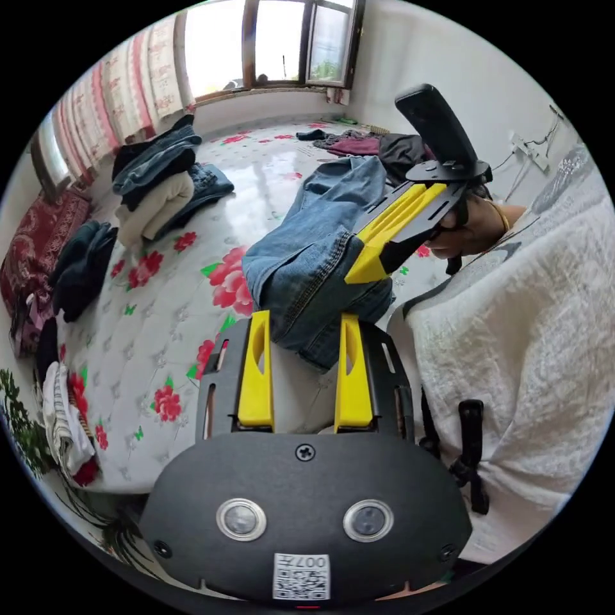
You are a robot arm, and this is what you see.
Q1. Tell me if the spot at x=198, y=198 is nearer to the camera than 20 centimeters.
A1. no

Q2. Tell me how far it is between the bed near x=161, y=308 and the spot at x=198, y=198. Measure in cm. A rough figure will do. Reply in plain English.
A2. Between the bed near x=161, y=308 and the spot at x=198, y=198, the distance is 39 centimeters.

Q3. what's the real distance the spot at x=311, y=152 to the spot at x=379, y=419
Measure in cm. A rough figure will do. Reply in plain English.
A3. Going straight from the spot at x=311, y=152 to the spot at x=379, y=419 covers 108 centimeters.

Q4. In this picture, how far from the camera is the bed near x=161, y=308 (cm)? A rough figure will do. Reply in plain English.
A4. The depth at the bed near x=161, y=308 is 35 centimeters.

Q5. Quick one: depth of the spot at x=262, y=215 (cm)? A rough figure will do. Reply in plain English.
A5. The distance between the lens and the spot at x=262, y=215 is 47 centimeters.

